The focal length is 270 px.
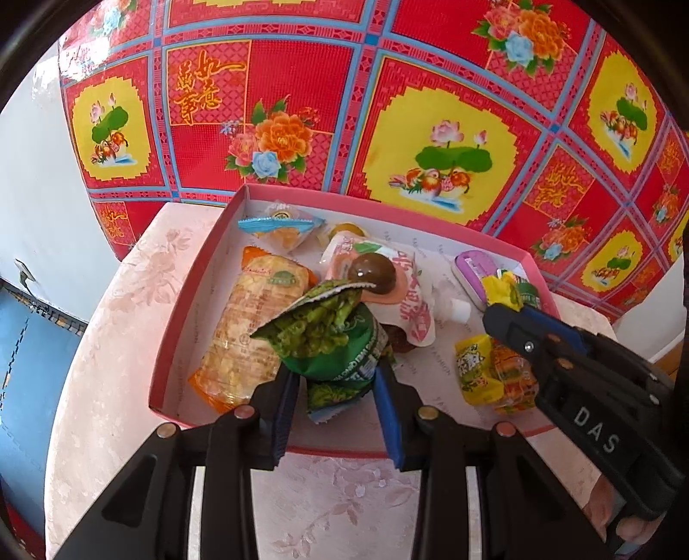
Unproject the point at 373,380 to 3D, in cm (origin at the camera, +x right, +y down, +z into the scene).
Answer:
(1.7, 3.7, 10.7)

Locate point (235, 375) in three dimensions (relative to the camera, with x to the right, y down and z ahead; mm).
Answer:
(-46, 39, 114)

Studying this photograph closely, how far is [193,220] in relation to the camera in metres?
0.195

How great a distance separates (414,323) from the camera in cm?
14.4

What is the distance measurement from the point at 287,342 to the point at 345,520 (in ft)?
0.325

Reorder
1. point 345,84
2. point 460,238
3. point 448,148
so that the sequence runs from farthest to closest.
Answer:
point 460,238 → point 448,148 → point 345,84

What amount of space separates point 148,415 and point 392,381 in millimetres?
127

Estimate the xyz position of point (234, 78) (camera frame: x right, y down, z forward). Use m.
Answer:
(-0.065, -0.142, 0.121)

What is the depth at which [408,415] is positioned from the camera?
77 millimetres

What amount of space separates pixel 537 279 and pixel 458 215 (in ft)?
0.347

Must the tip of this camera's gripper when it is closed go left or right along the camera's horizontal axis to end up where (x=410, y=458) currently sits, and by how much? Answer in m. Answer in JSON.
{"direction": "right", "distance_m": 0.022}

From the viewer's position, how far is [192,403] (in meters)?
0.115

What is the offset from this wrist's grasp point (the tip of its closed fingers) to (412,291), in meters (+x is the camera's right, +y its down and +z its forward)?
(0.047, -0.036, 0.021)

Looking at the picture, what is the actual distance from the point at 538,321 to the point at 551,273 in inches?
7.13

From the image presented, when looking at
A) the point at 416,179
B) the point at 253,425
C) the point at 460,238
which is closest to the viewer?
the point at 253,425

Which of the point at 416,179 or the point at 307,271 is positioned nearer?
the point at 307,271

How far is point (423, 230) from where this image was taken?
21.3 centimetres

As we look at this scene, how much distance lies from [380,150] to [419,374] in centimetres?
15.3

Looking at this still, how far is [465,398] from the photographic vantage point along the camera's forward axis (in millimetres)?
146

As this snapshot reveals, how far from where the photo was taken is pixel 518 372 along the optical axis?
0.465ft

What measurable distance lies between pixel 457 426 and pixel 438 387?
0.288 ft

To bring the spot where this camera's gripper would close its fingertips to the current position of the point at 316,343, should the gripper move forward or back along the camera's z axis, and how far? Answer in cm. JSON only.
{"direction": "back", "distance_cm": 3.0}

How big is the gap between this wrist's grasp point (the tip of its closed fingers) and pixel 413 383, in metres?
0.055

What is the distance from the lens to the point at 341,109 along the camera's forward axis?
14.2 centimetres

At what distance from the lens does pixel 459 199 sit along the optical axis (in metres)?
0.188

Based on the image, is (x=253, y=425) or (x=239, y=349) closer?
(x=253, y=425)

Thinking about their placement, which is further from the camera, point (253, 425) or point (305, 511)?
point (305, 511)
